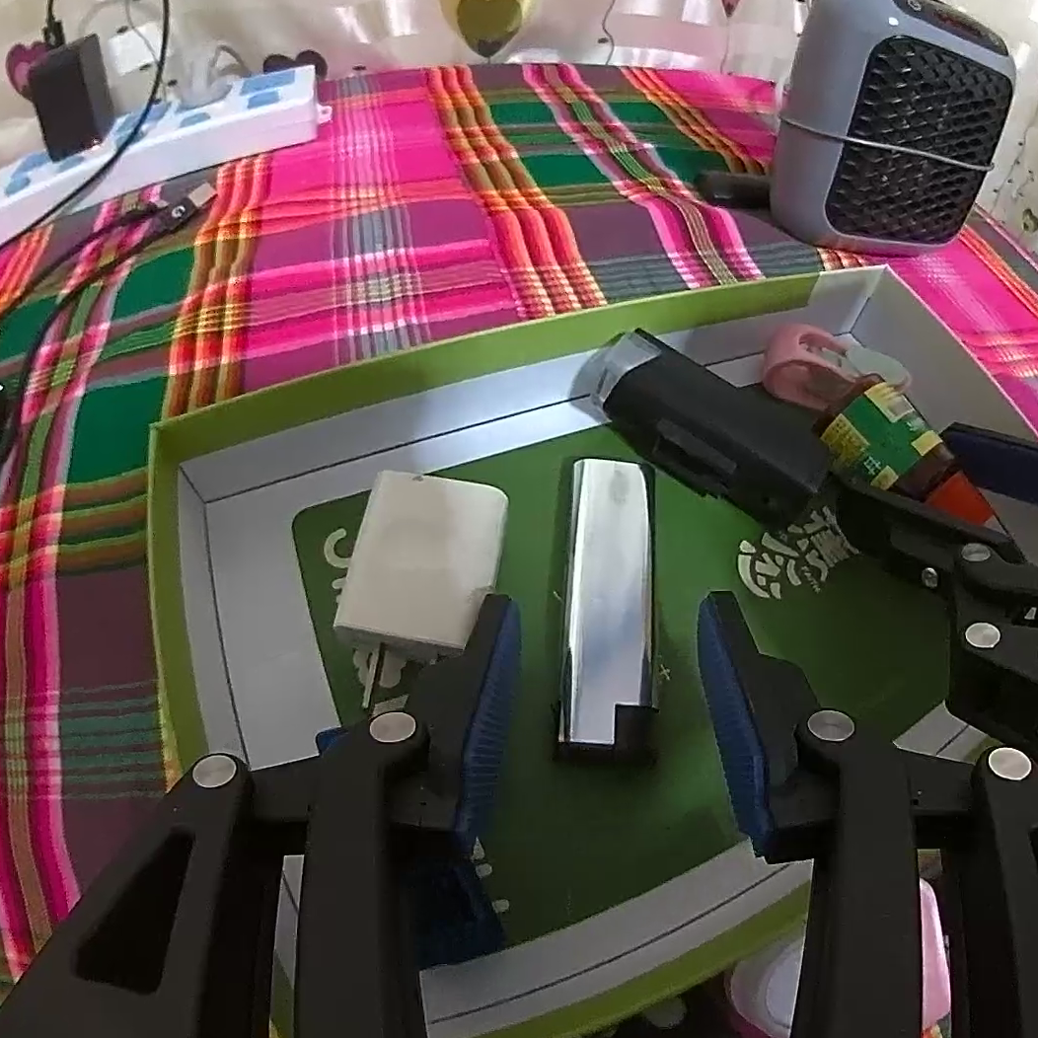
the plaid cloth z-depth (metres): 0.242
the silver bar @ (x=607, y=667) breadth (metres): 0.020
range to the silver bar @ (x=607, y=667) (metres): 0.126
